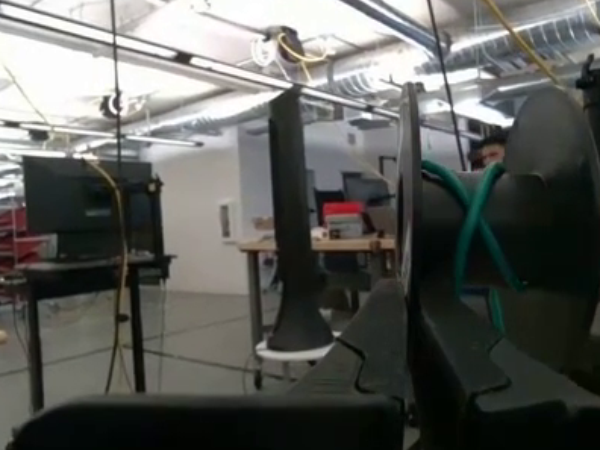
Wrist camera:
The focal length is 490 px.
| sensor-to-pixel <565, 47> distance | 13 ft |
| pixel <175, 211> camera range | 20 ft |
| pixel <76, 175> depth | 8 ft |
